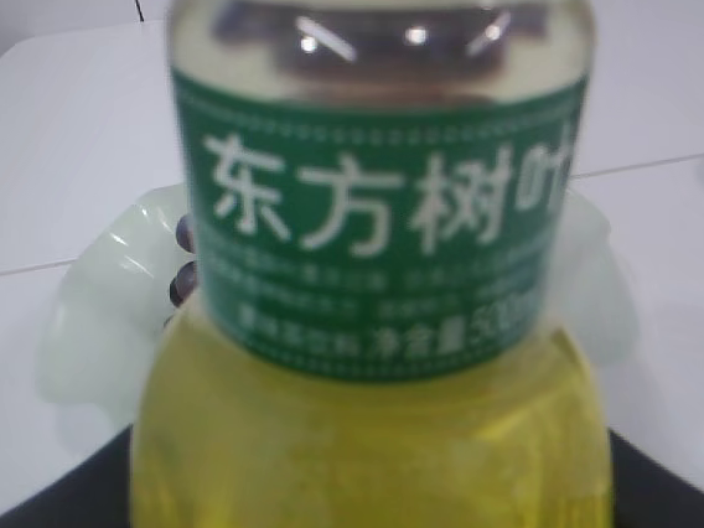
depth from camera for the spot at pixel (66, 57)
about 739 mm

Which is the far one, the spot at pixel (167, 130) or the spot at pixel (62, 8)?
the spot at pixel (62, 8)

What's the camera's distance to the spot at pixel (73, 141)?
about 521 mm

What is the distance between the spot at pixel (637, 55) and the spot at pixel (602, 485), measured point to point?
about 556 mm

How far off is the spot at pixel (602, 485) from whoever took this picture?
about 80 mm

